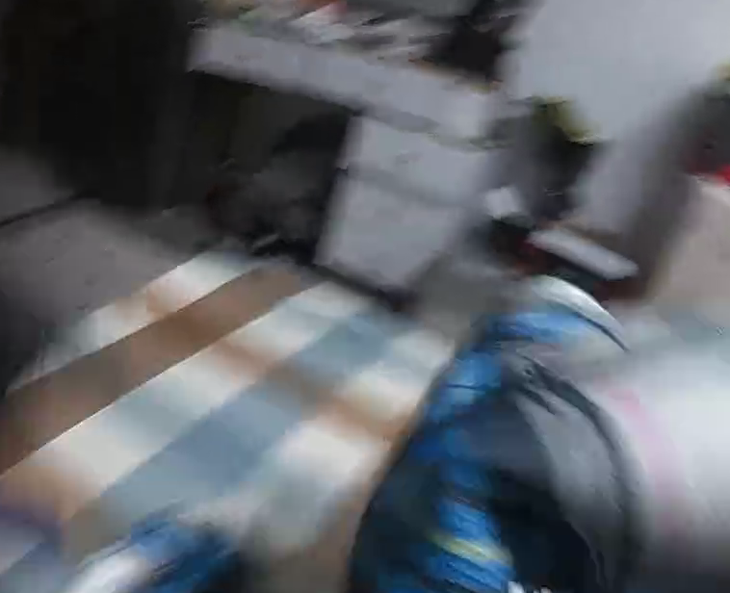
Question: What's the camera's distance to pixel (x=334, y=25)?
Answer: 1.54m.

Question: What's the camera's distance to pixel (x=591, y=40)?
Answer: 1.61m.

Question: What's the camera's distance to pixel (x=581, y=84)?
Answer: 1.66m.

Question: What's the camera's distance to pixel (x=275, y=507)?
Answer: 0.36m.

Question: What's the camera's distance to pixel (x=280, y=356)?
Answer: 0.52m.

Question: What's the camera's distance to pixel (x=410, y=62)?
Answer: 1.44m.

